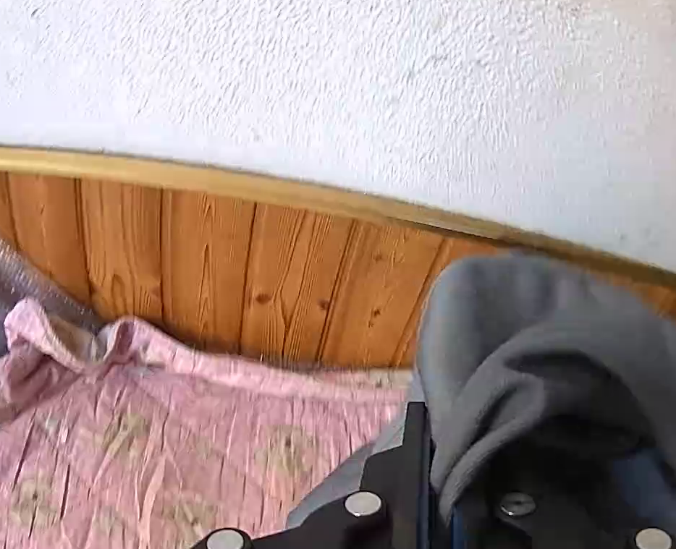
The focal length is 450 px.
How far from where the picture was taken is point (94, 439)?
33.7cm

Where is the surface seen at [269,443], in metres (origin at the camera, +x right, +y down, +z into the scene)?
(-0.067, 0.152, 0.384)

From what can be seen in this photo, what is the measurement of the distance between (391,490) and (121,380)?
1.272ft

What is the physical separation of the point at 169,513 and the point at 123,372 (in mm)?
149

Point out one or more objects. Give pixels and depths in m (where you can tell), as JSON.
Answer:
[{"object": "wood paneling", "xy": [255, 262]}, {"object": "pink quilt", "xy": [102, 450], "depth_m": 0.332}]

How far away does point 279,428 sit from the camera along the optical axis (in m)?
0.398

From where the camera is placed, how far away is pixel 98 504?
0.294 meters

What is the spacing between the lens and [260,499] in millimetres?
338

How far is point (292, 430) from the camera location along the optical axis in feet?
1.312

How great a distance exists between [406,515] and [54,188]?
44.1cm

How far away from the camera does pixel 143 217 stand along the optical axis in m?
0.410

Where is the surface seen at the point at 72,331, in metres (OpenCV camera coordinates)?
(-0.281, 0.054, 0.403)

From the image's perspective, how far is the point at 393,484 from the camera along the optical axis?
0.265 feet

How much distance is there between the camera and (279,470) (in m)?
0.364
